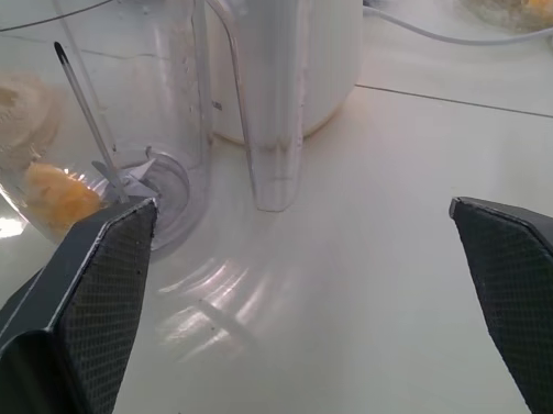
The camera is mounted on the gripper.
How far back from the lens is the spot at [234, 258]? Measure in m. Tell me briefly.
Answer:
The depth of the spot at [234, 258] is 0.251 meters.
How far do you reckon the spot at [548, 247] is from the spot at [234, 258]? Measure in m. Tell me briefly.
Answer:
The straight-line distance between the spot at [548, 247] and the spot at [234, 258] is 0.192 meters.
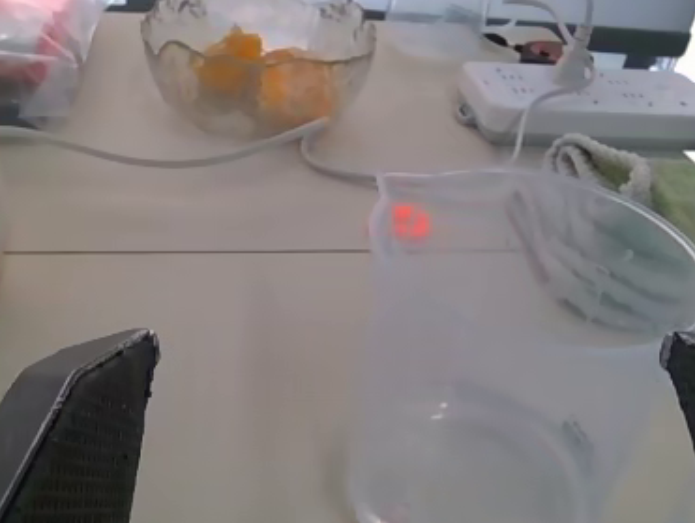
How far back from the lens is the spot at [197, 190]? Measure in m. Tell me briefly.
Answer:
The depth of the spot at [197, 190] is 0.415 meters.
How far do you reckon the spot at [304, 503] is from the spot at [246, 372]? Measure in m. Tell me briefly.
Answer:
The straight-line distance between the spot at [304, 503] and the spot at [246, 372] is 0.068 meters.
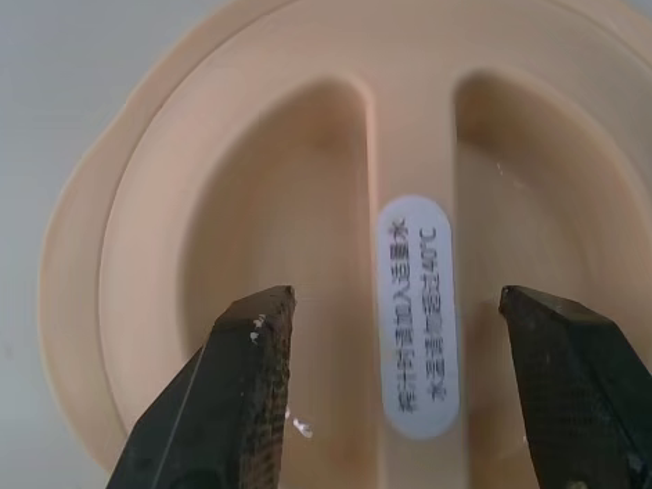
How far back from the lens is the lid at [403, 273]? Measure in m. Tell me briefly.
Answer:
The depth of the lid at [403, 273] is 0.090 meters.
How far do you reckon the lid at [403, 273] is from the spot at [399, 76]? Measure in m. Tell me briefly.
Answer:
The straight-line distance between the lid at [403, 273] and the spot at [399, 76] is 0.036 meters.
